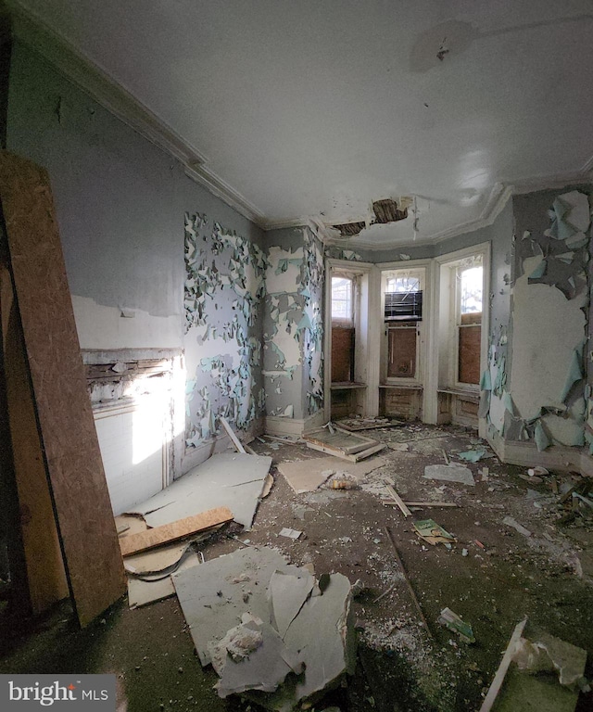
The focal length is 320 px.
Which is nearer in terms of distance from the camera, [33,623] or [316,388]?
[33,623]

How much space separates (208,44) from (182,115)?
64cm

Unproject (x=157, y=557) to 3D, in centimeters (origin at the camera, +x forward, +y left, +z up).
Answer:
(184, 80, -117)

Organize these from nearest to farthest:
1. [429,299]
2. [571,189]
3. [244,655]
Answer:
[244,655], [571,189], [429,299]

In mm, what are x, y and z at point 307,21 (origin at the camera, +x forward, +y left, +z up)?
(1617, -54, 1702)

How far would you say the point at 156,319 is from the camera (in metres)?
2.54

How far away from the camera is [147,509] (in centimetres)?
230

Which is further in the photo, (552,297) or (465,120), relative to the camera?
(552,297)

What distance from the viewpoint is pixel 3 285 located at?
4.65ft

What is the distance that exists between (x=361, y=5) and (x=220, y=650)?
295 centimetres

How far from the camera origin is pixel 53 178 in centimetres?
178

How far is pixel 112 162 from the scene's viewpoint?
7.06ft

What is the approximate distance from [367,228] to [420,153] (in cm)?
179

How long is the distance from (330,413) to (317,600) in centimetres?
373

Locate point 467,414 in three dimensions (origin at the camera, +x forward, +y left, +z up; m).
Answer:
(4.91, -2.65, -0.91)

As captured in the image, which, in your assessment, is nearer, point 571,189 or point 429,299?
point 571,189

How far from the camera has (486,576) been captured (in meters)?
1.79

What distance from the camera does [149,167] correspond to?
8.08 ft

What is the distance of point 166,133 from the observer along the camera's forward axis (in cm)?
247

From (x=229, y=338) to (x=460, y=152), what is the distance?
9.28 feet

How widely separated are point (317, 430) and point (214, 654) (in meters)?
3.27

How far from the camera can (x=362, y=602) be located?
5.22 feet

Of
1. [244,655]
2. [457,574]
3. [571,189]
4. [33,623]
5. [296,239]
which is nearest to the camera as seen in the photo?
[244,655]
